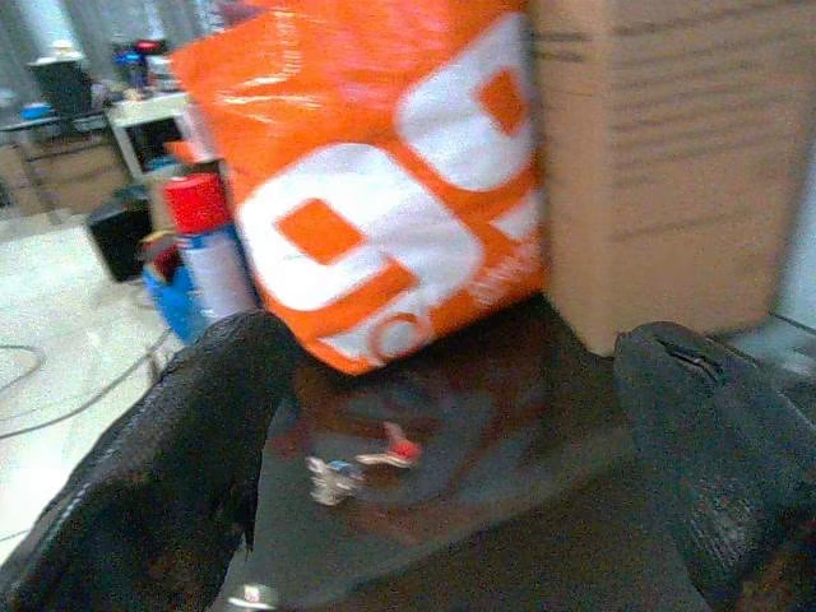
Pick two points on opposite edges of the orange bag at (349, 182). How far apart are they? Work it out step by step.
Physical size ≈ 27.3 cm
Endpoints: (234, 191), (534, 170)
Size in the image = sqrt((534 - 234)^2 + (191 - 170)^2) = 301 px
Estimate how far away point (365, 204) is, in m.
0.440
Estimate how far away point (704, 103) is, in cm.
36.4
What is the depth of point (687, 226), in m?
0.410
